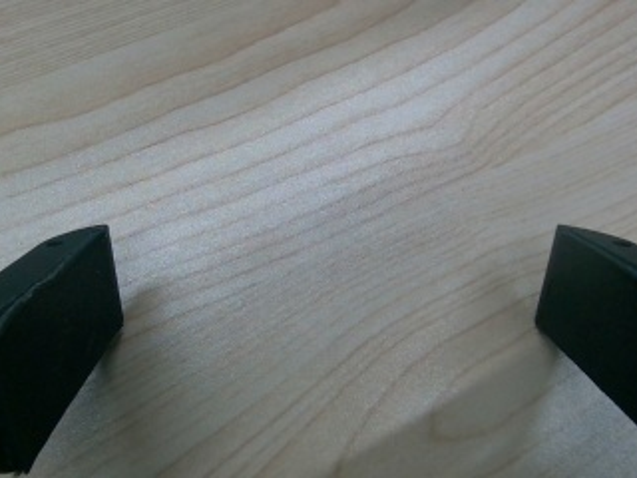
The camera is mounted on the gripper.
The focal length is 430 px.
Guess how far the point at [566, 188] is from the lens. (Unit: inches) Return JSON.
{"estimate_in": 5.0}

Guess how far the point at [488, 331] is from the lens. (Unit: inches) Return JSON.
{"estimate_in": 4.2}

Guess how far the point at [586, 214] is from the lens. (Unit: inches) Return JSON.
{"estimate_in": 4.8}

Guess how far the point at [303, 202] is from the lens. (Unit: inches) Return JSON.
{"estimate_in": 4.7}

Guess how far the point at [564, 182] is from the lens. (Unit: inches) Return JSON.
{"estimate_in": 5.0}

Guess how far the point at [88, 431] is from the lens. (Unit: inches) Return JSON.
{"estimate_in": 3.6}

